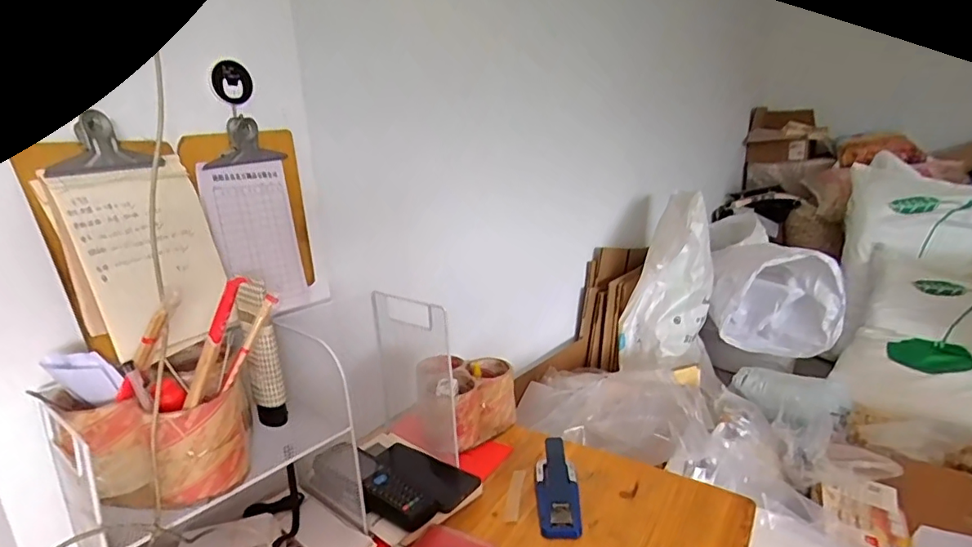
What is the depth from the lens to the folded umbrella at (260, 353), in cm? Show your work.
Edges: (248, 281), (275, 427)
Actual size across the line of sight: about 16.2 cm
Apparent size = sqrt((275 - 248)^2 + (427 - 281)^2) = 148 px
Focal length: about 520 px
Distance = focal length * actual size / apparent size = 520 * 16.2 / 148 = 56.9 cm
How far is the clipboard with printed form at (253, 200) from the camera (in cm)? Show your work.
Edges: (229, 117), (305, 305)
Actual size across the line of sight: about 25.3 cm
Apparent size = sqrt((305 - 229)^2 + (305 - 117)^2) = 203 px
Distance = focal length * actual size / apparent size = 520 * 25.3 / 203 = 64.8 cm
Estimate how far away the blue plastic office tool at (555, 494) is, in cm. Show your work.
Edges: (552, 437), (561, 539)
Actual size across the line of sight: about 13.0 cm
Apparent size = sqrt((561 - 552)^2 + (539 - 437)^2) = 102 px
Distance = focal length * actual size / apparent size = 520 * 13.0 / 102 = 66.3 cm
